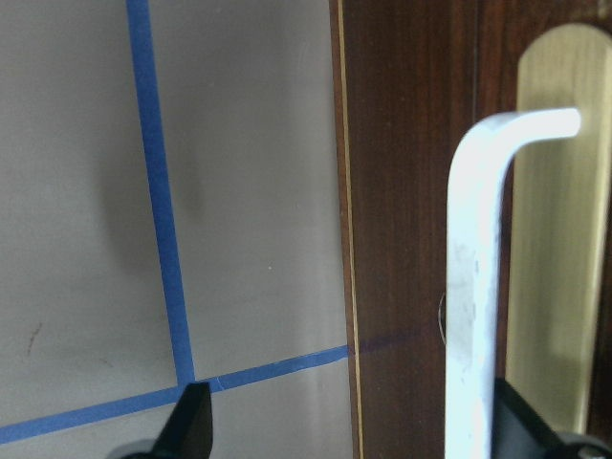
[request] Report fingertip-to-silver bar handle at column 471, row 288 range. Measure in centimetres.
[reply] about 6.9 centimetres
